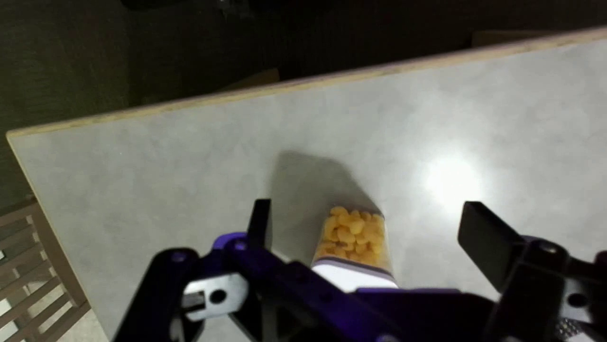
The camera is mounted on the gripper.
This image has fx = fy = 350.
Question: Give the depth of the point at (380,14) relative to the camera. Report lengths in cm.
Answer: Around 114.5 cm.

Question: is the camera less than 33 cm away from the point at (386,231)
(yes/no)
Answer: No.

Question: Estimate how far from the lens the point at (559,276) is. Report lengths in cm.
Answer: It's 9.4 cm away.

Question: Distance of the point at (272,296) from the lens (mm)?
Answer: About 91 mm.

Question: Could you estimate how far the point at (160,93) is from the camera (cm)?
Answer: Around 139.1 cm.

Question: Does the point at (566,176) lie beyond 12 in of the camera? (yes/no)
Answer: Yes.

